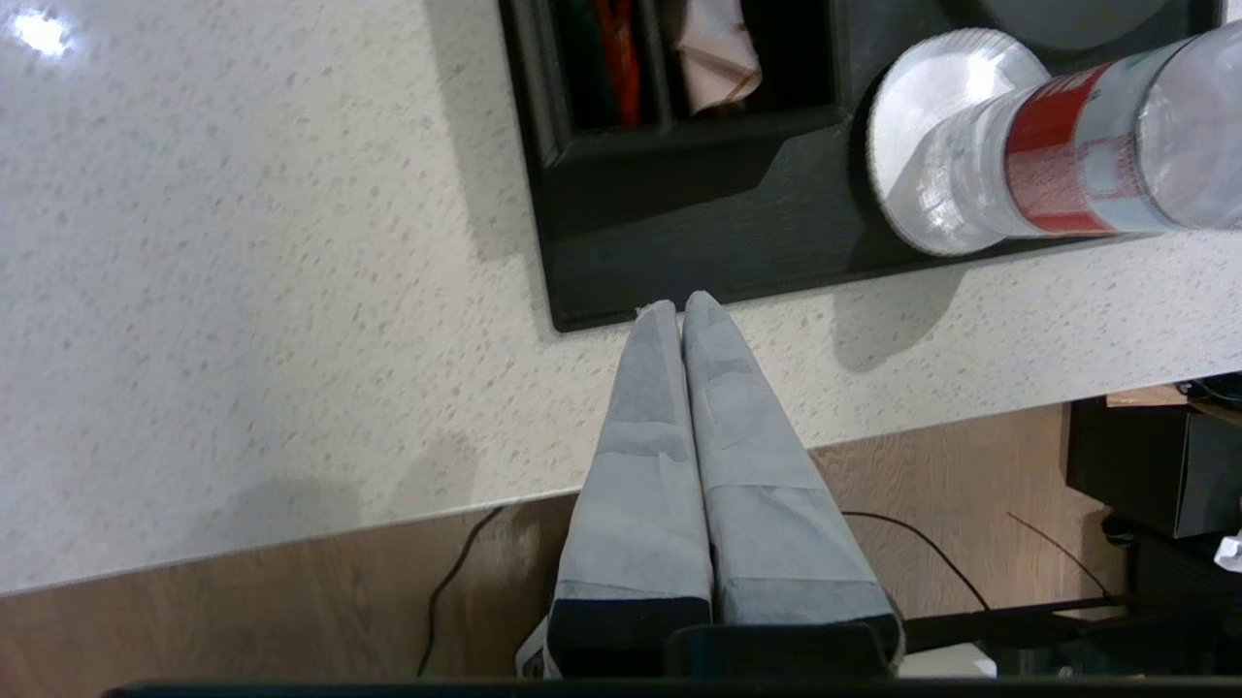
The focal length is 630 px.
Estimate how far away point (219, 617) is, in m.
1.03
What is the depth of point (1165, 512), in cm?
112.9
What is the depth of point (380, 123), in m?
0.27
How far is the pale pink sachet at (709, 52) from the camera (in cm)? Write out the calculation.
Physical size ≈ 2.6 cm
Edge pixels: (681, 59), (751, 42)
Size in pixels = √((751 - 681)² + (59 - 42)²) = 72 px
Depth = focal length · physical size / size in pixels = 630 · 2.6 / 72 = 22.8 cm
